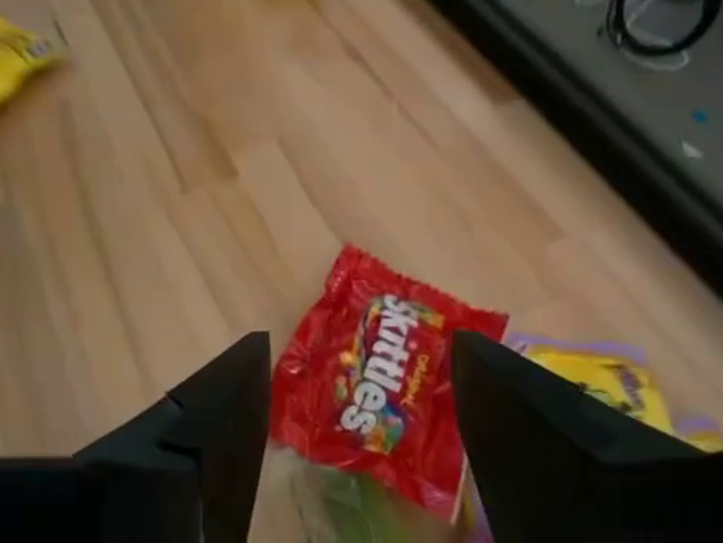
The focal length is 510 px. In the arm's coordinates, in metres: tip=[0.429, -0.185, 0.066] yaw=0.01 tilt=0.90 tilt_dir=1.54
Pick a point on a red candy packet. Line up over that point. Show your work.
Red candy packet: pixel (364, 405)
Where the gripper would land: (326, 425)
Error right in the image: about 0.013 m
Error up in the image: about 0.006 m
Image right, in the arm's axes = (cos(yaw), sin(yaw)) = (cos(0.01), sin(0.01)) = (1.000, 0.010)
Image up, in the arm's axes = (-sin(yaw), cos(yaw)) = (-0.010, 1.000)
Move = error right * image right + error up * image up = 0.013 * (1.000, 0.010) + 0.006 * (-0.010, 1.000) = (0.013, 0.006) m
Target = tip + move = (0.429, -0.185) + (0.013, 0.006) = (0.442, -0.179) m
Length of the move = sqrt(0.013^2 + 0.006^2) = 0.014 m
Lined up before moving (within 0.02 m)? 0.014 < 0.02, so yes
